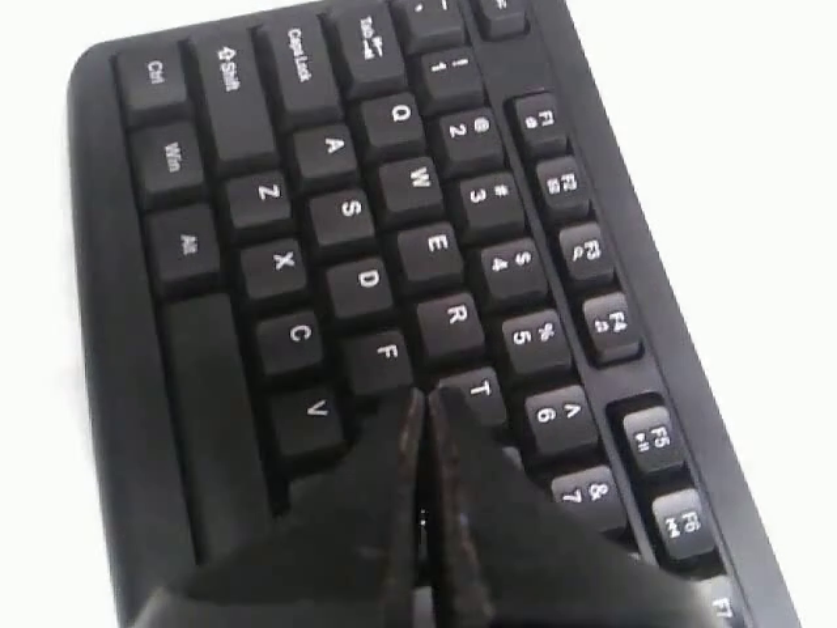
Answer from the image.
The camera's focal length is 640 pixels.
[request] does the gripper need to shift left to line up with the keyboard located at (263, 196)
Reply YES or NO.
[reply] YES.
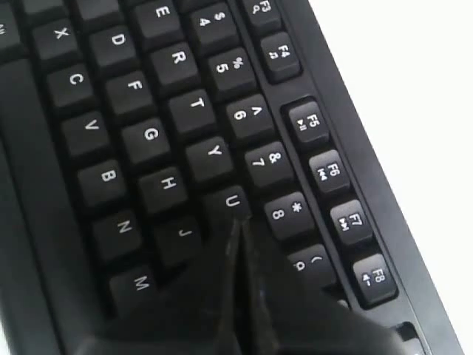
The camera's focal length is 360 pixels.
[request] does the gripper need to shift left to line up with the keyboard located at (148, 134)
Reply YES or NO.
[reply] YES.
